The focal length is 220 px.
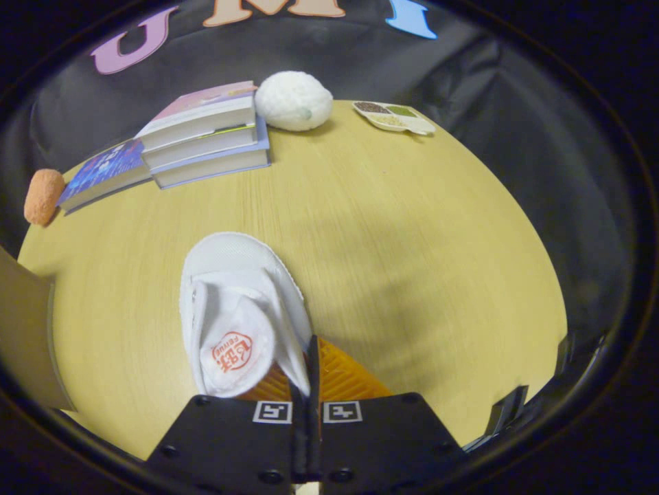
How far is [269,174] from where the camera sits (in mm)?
285

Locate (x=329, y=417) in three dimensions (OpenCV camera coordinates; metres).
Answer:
(0.002, 0.068, 0.057)

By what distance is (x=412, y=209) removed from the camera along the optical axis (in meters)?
0.27

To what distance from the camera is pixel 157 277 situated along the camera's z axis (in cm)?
18.4

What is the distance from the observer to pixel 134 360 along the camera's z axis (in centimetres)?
12.8

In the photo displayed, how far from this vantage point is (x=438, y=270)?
0.23 m

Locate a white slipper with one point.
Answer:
(237, 309)

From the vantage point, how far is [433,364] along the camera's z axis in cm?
16.9

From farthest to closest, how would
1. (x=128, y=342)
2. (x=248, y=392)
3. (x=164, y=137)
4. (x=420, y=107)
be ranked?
1. (x=420, y=107)
2. (x=164, y=137)
3. (x=128, y=342)
4. (x=248, y=392)

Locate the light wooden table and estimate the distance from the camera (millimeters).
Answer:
(412, 227), 256 millimeters

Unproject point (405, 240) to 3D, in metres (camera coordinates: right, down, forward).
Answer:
(0.086, -0.010, 0.244)

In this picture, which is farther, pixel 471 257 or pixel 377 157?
pixel 377 157

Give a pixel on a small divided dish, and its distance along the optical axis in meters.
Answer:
[395, 117], 0.428 meters

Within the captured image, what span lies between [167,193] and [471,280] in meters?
0.41

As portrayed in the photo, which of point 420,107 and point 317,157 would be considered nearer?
point 317,157

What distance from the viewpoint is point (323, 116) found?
31.9 cm

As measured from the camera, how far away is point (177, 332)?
0.16 meters

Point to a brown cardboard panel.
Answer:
[17,323]

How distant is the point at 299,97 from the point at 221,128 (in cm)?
13.3

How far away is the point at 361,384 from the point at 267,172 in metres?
0.30

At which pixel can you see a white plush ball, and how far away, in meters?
(293, 100), 0.271 meters
